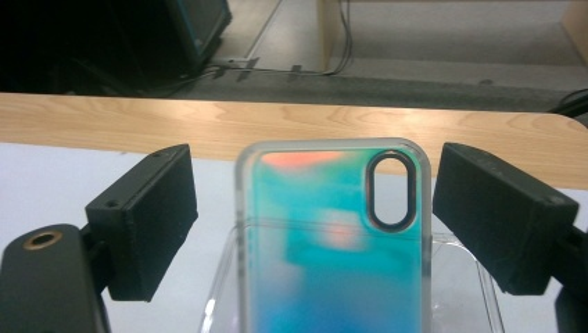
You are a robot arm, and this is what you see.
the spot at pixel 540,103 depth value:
127.9 centimetres.
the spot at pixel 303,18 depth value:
200.1 centimetres.
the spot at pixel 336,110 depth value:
31.6 centimetres.
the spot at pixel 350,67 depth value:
160.8 centimetres.
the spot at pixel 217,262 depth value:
19.9 centimetres.
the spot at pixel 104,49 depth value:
119.4 centimetres.
